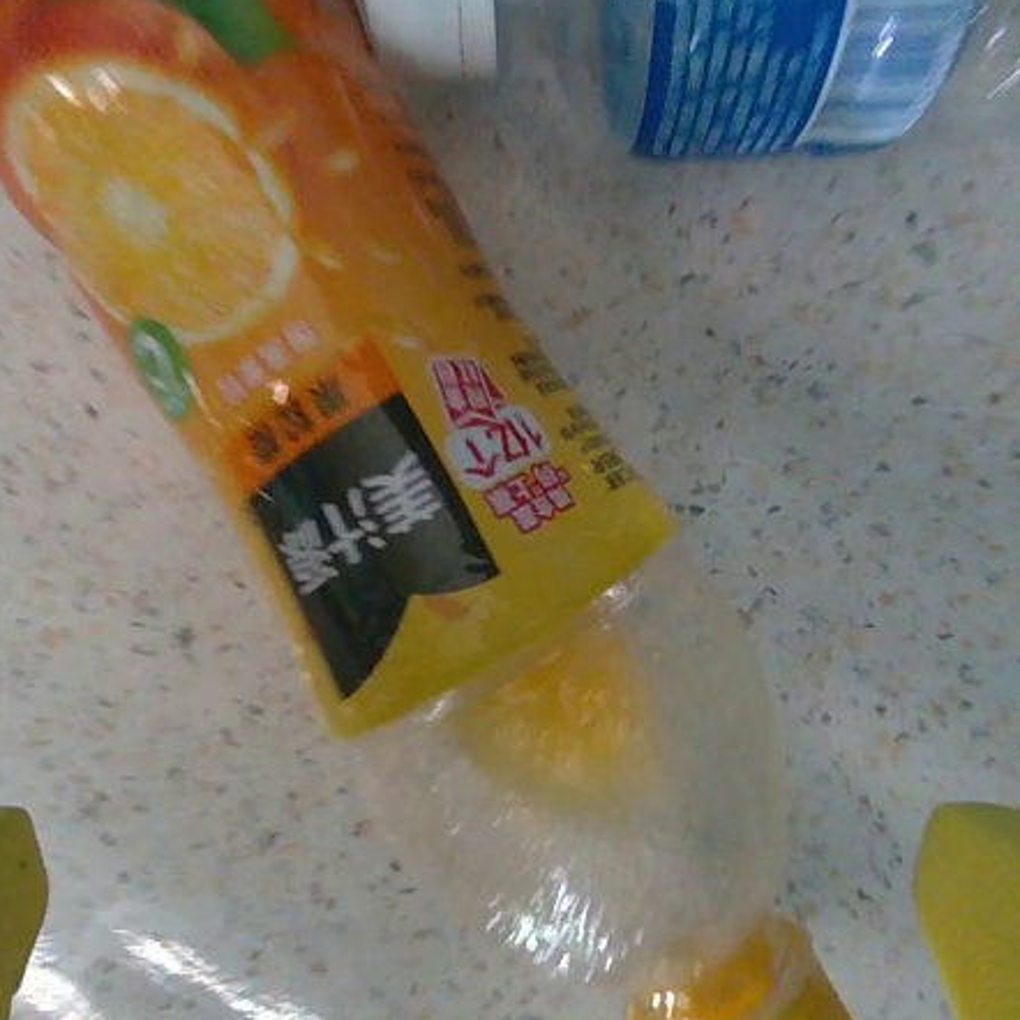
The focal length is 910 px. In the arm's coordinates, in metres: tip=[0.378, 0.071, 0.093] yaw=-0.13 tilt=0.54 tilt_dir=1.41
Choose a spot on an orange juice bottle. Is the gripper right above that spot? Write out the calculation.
Orange juice bottle: at (501, 615)
Spot straight below the gripper: (471, 792)
Error right in the image ≈ 0.004 m
Error up in the image ≈ 0.024 m
Image right, in the arm's axes = (cos(yaw), sin(yaw)) = (cos(-0.13), sin(-0.13)) = (0.992, -0.130)
Image up, in the arm's axes = (-sin(yaw), cos(yaw)) = (0.130, 0.992)
Move = error right × image right + error up × image up = 0.004 × (0.992, -0.130) + 0.024 × (0.130, 0.992) = (0.007, 0.023) m
Target = tip + move = (0.378, 0.071) + (0.007, 0.023) = (0.385, 0.094) m
Length of the move = √(0.007² + 0.023²) = 0.024 m
Lined up (within 0.02 m)? 0.024 ≥ 0.02, so no
